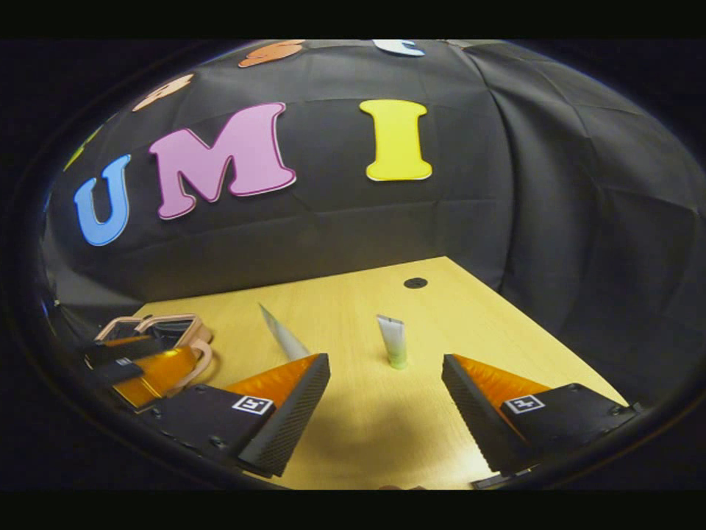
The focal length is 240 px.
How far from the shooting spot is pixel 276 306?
54.2 centimetres

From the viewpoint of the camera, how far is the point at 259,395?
88mm

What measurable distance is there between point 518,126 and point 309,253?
0.808 m

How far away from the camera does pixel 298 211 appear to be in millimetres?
542

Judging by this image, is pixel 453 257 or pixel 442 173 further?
pixel 453 257

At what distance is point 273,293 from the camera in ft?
1.992

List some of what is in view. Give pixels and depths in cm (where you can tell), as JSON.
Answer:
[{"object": "suitcase", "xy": [162, 327]}, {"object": "wider tube", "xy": [284, 334], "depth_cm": 31.1}, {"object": "slim tube", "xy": [393, 341], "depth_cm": 27.5}]

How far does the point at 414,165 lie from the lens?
1.757ft

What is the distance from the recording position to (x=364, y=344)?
375 millimetres

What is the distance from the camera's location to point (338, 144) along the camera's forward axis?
0.480m

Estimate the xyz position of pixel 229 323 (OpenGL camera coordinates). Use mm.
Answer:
(-300, -155, -494)

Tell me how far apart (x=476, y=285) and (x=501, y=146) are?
52.8 cm

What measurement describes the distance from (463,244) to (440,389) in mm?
553

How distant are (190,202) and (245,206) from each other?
154mm

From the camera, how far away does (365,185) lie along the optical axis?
54.1cm

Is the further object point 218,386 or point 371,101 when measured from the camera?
point 371,101

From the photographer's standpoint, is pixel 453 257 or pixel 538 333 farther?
pixel 453 257

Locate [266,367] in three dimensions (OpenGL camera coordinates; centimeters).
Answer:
(-15.2, -19.5, -34.7)
